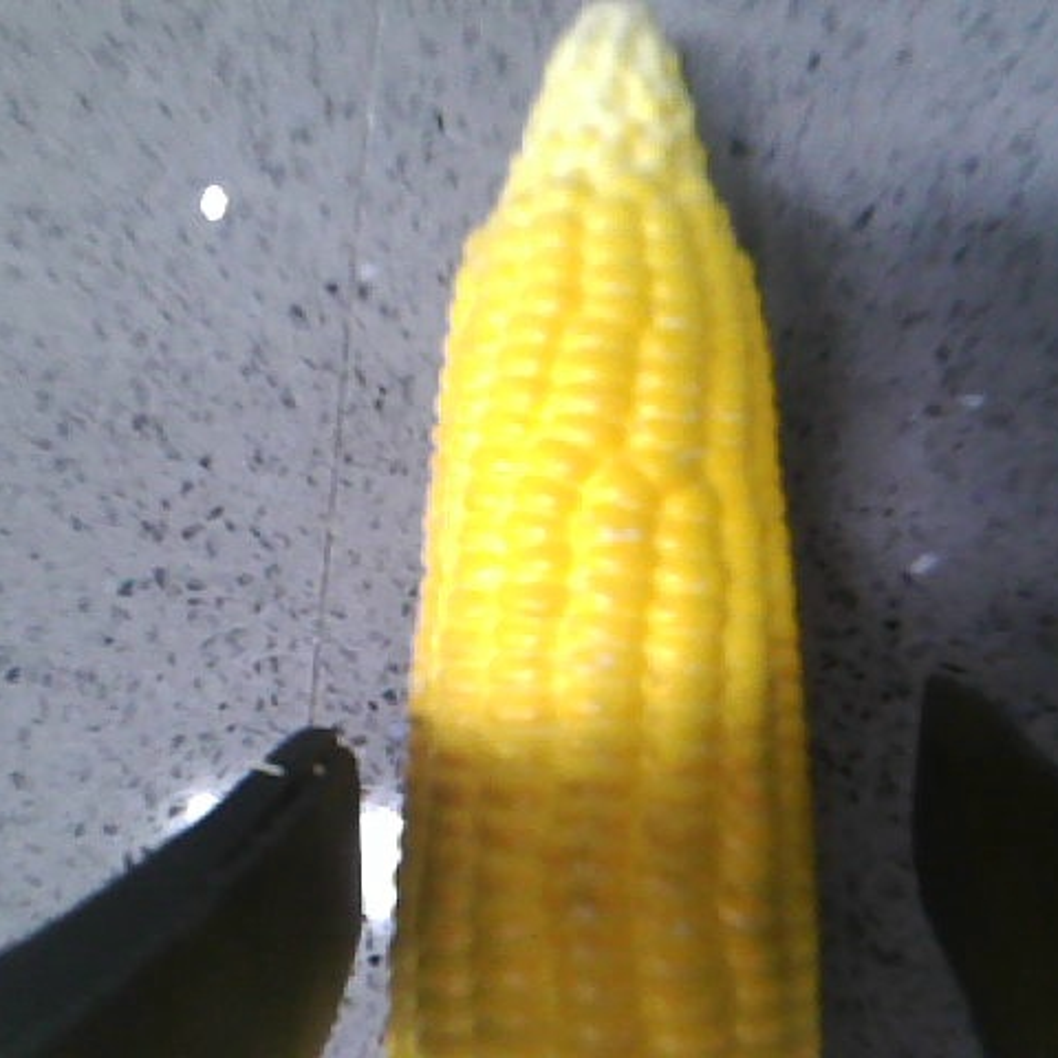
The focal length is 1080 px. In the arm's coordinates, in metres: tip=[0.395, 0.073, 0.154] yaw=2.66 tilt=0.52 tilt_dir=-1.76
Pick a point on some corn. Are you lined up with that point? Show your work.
Corn: pixel (609, 887)
Where the gripper would land: (651, 801)
Gap right in the picture ≈ -0.003 m
Gap up in the picture ≈ -0.007 m
Picture right, in the arm's axes = (cos(yaw), sin(yaw)) = (cos(2.66), sin(2.66)) = (-0.886, 0.463)
Picture up, in the arm's axes = (-sin(yaw), cos(yaw)) = (-0.463, -0.886)
Move = gap right * picture right + gap up * picture up = -0.003 * (-0.886, 0.463) + (-0.007) * (-0.463, -0.886) = (0.006, 0.005) m
New position = tip + move = (0.395, 0.073) + (0.006, 0.005) = (0.401, 0.078) m
Distance to move = sqrt(0.006^2 + 0.005^2) = 0.008 m
Lined up (within 0.02 m)? 0.008 < 0.02, so yes
